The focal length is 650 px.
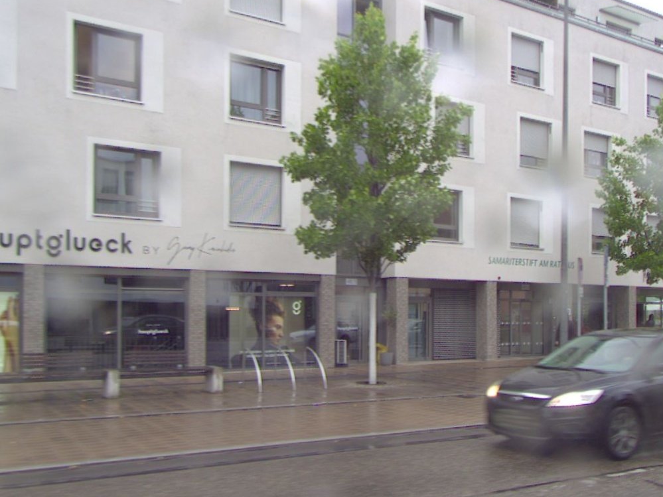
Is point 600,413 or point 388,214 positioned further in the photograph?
point 388,214

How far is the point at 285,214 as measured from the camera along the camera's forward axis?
66.0 ft

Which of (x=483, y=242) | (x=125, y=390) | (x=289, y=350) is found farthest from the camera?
(x=483, y=242)

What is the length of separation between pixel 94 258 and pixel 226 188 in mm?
4286

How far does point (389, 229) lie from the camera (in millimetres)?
15516

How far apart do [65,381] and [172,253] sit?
4.45 metres

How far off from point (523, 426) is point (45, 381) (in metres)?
11.6

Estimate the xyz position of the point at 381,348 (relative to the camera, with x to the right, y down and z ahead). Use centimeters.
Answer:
(168, 320, 2162)

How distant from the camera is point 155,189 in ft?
59.9

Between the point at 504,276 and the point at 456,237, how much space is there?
3.54 metres

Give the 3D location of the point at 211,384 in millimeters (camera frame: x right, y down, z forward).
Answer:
(-2623, 2848, 14049)

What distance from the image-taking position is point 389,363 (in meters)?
21.7

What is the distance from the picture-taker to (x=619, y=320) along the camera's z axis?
93.1 ft

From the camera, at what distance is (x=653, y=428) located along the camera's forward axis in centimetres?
767

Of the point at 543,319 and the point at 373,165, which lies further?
the point at 543,319

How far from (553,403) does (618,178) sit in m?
18.3

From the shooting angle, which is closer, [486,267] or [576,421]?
[576,421]

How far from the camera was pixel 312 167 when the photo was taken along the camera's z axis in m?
16.8

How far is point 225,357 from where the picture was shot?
63.3 feet

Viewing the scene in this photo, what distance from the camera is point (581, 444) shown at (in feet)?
25.1

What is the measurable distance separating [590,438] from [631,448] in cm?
47

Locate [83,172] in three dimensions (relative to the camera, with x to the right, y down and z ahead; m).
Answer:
(-6.42, -1.88, 17.18)

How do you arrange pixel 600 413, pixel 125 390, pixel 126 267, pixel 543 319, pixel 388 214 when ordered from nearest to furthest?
pixel 600 413
pixel 125 390
pixel 388 214
pixel 126 267
pixel 543 319
